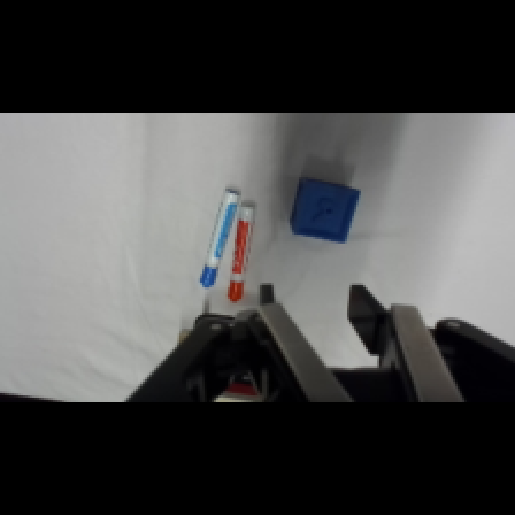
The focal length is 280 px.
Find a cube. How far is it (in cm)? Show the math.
Location: (325, 208)
Opposite edges: (317, 238), (330, 182)
Span in the image = sqrt((330 - 317)**2 + (238 - 182)**2) = 57 px
Real span ~ 5.4 cm
Distance from the camera = focal length * real span / span in the image = 280 * 5.4 / 57 = 26.5 cm
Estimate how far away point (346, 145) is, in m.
0.298
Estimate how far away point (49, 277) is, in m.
0.365
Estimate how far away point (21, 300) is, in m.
0.378
